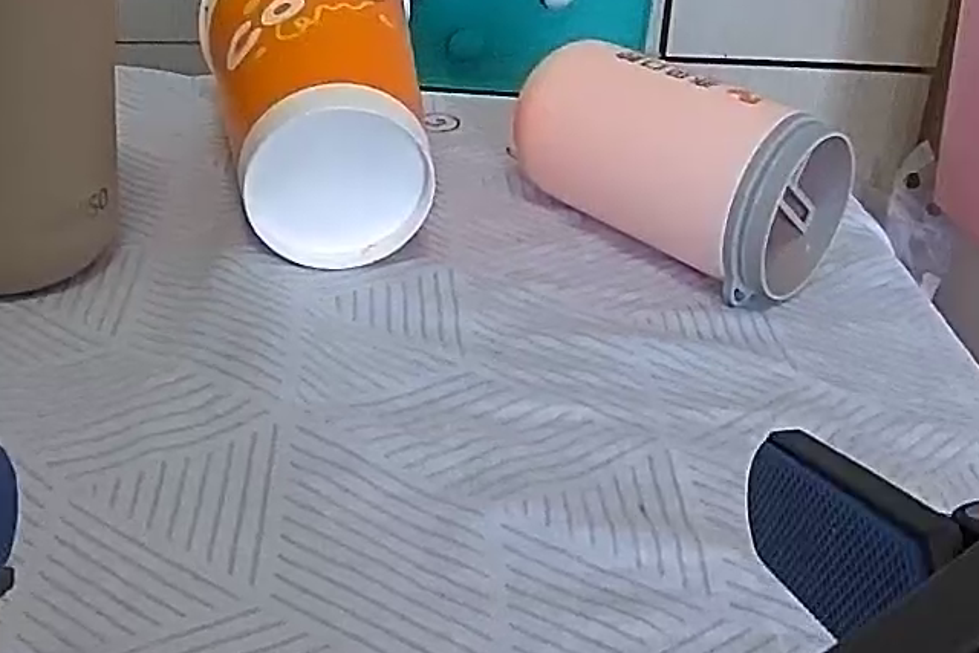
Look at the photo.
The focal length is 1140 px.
Query: If a detector's box slid from the orange cup seen at (320, 110) onto the pink tumbler seen at (686, 172) by mistake, did it slide left or right?
Result: Right.
Query: Which side of the pink tumbler seen at (686, 172) would you tap to send it toward the middle of the picture, left or right?
Result: Right.
Query: Would cropping away the right half of the photo leave the orange cup seen at (320, 110) in it?
Result: Yes.
